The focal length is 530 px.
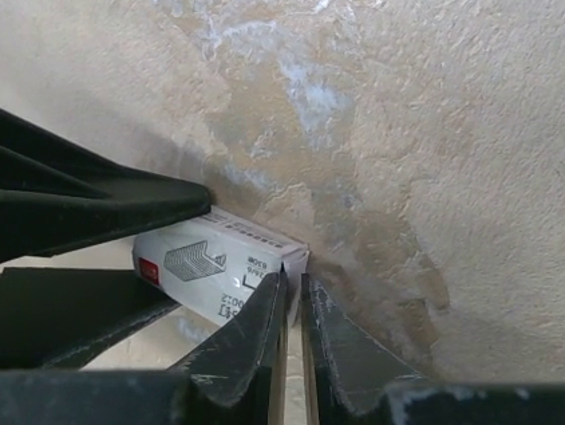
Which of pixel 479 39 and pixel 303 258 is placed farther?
pixel 303 258

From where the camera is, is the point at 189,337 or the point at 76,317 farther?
the point at 189,337

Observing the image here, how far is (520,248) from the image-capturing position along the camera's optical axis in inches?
4.82

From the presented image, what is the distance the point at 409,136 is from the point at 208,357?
0.255ft

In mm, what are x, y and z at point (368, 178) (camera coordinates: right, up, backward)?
(23, 9, -142)

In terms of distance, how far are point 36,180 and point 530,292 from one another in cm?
13.0

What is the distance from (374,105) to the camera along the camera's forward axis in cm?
13.7

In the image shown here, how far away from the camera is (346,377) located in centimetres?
7.5

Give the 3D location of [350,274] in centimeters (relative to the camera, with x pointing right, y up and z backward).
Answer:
(2.0, -1.8, -15.2)

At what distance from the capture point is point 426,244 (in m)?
0.14

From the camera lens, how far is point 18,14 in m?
0.22

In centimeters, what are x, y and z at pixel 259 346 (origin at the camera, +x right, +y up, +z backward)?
(-0.4, -2.3, -9.1)

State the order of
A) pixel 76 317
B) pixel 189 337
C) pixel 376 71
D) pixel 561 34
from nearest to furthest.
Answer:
1. pixel 561 34
2. pixel 376 71
3. pixel 76 317
4. pixel 189 337

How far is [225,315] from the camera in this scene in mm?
160

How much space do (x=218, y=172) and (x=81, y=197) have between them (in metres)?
0.05

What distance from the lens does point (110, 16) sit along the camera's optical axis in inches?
7.44

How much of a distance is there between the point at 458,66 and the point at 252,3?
64 millimetres

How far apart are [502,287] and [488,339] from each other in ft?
0.05

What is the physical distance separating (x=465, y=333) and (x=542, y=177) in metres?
0.04

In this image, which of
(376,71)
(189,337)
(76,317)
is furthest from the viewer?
(189,337)

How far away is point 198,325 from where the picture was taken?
0.20 meters

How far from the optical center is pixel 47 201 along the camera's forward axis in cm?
12.3

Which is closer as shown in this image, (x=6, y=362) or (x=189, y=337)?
(x=6, y=362)
